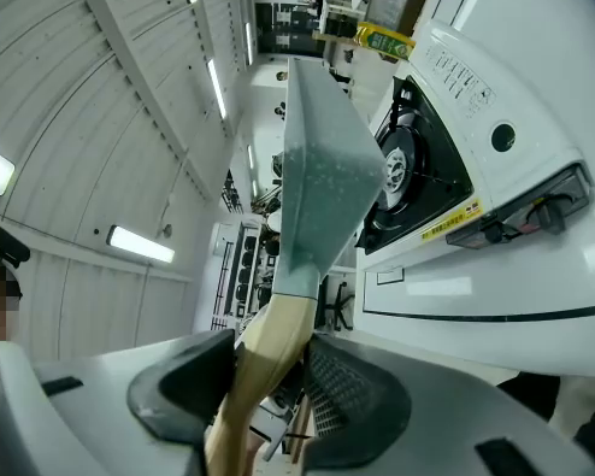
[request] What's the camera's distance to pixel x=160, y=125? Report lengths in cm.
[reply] 190.0 cm or so.
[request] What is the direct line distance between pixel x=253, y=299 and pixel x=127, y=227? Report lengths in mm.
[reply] approx 2408 mm
